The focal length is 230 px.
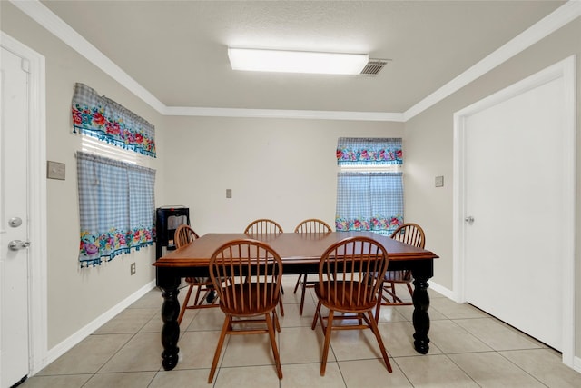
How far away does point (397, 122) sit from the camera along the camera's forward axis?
3.54 metres

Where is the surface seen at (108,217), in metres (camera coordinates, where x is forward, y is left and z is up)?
(2.09, 1.68, -0.22)

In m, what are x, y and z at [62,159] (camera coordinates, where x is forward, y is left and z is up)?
(1.70, 1.72, 0.26)

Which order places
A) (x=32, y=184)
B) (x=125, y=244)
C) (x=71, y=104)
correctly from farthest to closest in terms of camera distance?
(x=125, y=244) → (x=71, y=104) → (x=32, y=184)

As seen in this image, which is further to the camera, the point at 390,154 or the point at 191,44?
the point at 390,154

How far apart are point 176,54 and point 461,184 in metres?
3.18

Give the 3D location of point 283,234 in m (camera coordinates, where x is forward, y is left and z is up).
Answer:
(2.39, 0.07, -0.43)

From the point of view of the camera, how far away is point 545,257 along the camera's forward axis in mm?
1788

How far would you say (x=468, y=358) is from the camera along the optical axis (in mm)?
1646

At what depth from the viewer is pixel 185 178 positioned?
3.27 metres

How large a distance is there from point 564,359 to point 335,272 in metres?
1.75

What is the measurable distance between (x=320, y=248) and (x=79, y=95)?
230 cm

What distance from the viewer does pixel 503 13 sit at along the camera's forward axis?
5.22 ft

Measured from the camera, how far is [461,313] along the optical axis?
2.29m

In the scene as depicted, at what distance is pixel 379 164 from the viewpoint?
3.48 meters

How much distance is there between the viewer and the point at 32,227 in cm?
147

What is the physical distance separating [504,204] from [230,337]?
273 cm

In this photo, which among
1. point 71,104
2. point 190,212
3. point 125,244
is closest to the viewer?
point 71,104

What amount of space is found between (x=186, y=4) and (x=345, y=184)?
8.80 ft

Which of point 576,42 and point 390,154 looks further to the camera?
point 390,154

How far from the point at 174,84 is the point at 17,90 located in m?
1.38

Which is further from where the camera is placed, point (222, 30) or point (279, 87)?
point (279, 87)

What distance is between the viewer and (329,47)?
1.96 m
